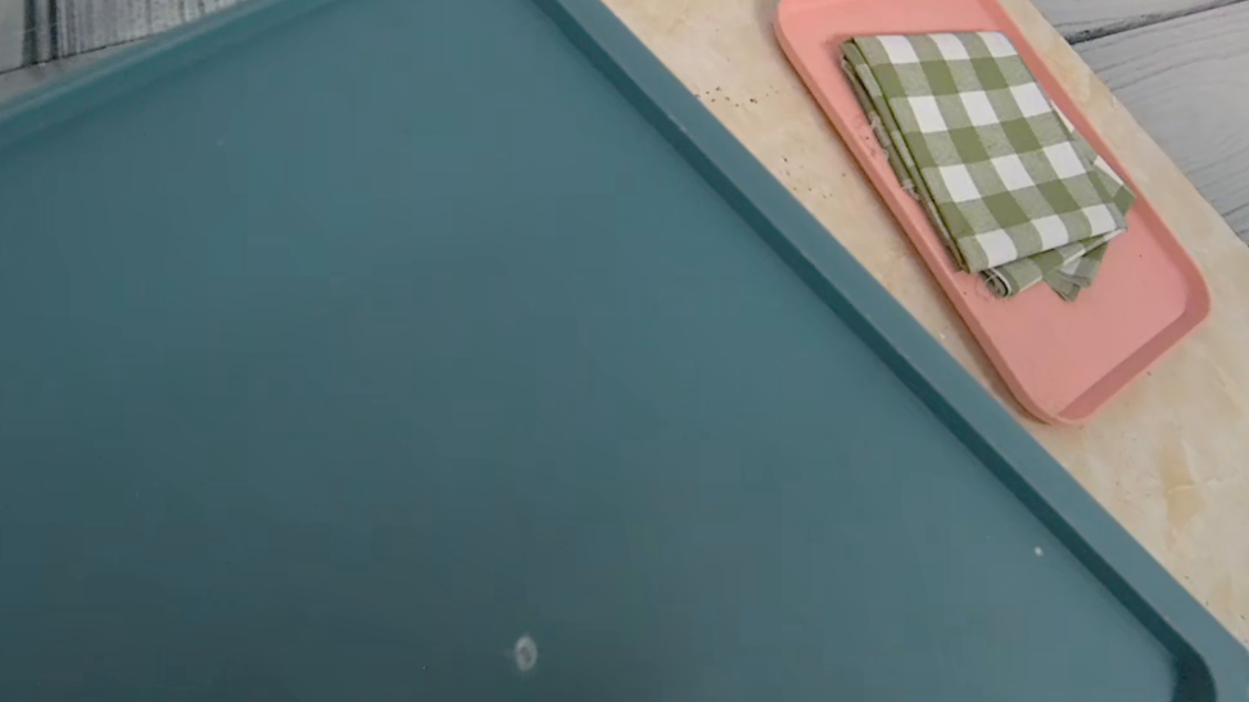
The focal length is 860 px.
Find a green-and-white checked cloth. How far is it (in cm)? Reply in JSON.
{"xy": [1013, 184], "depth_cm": 54.4}
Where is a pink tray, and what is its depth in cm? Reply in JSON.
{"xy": [1064, 349], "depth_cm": 51.1}
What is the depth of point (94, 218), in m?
0.122
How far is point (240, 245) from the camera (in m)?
0.128
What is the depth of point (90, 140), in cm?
12.7
